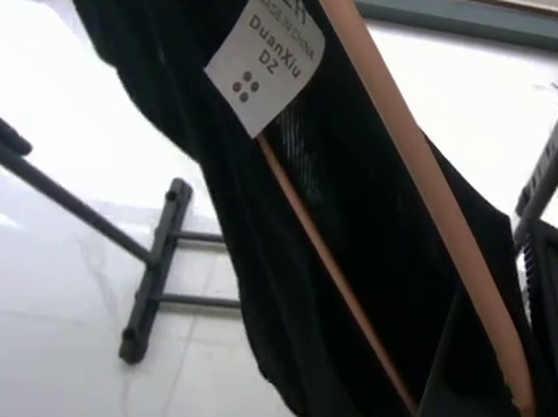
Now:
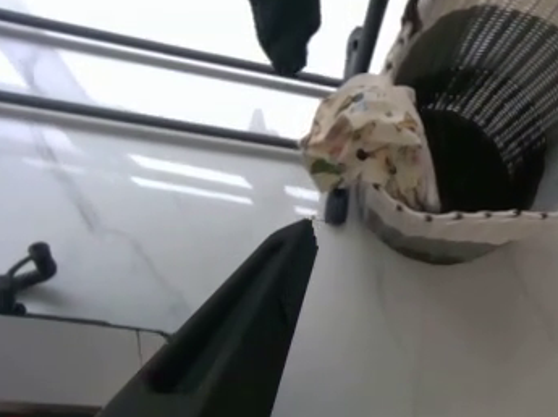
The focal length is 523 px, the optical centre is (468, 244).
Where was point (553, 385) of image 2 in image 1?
out of view
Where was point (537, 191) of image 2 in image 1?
out of view
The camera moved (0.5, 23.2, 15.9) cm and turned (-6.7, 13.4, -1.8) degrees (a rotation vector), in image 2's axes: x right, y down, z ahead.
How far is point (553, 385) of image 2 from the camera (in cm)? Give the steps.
Same point in image 1: out of view, so can't triangulate
Depth ≈ 112.3 cm
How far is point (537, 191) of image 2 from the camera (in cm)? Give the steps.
Same point in image 1: out of view, so can't triangulate
Depth ≈ 102.0 cm
